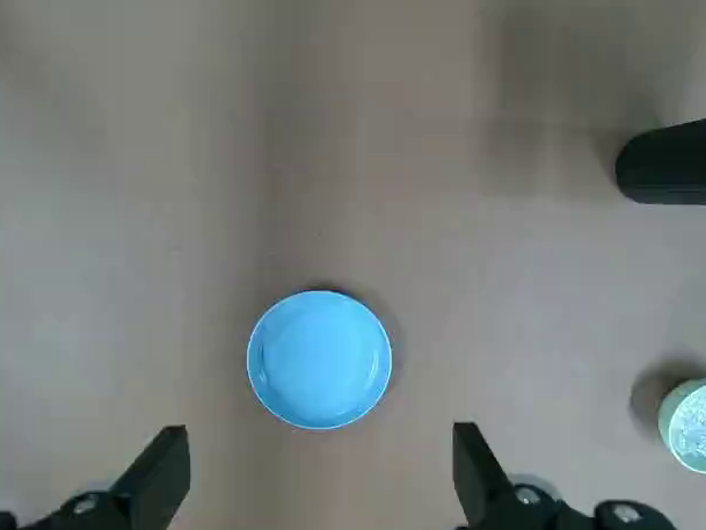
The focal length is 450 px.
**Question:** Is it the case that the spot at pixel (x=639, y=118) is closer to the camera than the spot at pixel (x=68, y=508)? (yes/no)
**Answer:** No.

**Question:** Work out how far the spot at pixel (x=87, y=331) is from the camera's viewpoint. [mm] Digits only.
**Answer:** 622

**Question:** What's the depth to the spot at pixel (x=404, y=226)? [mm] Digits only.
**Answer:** 614

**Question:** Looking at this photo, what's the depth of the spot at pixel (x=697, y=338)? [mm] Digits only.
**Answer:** 646

